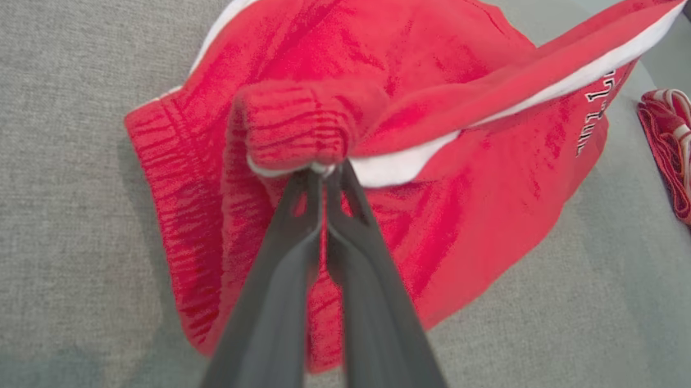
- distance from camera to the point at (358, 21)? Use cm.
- Estimated at 21.8cm.
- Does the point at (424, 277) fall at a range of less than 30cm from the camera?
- Yes
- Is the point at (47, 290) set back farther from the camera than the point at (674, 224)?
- No
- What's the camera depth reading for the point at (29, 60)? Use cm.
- It's about 13.5cm away.
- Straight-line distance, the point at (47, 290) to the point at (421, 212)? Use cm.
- It comes to 15.6cm.
